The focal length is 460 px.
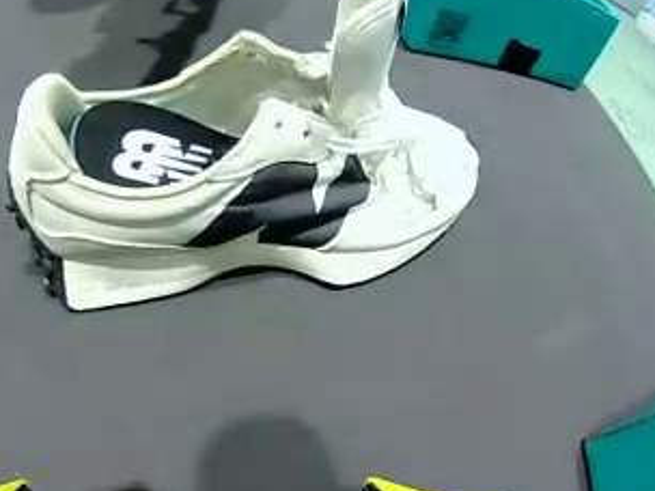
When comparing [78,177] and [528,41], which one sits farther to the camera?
[528,41]

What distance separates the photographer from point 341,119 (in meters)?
0.21

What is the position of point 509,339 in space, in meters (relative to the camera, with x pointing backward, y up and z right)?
(-0.296, -0.058, 0.129)

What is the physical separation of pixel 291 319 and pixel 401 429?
89 millimetres

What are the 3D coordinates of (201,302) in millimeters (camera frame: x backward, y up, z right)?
(-247, -32, -70)

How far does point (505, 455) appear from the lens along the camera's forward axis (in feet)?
0.82

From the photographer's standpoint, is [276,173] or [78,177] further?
[276,173]

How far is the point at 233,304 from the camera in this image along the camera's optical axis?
25.2cm

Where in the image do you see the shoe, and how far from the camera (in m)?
(240, 175), 0.194 m

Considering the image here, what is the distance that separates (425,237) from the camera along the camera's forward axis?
0.29m

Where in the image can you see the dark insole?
(143,153)

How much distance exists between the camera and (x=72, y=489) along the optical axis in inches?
6.80

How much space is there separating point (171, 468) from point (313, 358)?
98 mm

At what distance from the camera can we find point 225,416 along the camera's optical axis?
0.22 m

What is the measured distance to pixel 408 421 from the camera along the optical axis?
244 millimetres

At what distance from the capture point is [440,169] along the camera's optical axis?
280mm

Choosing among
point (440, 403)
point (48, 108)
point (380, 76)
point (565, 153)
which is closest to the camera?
point (48, 108)

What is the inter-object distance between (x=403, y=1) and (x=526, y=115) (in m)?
0.36

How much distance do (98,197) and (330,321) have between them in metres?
0.15
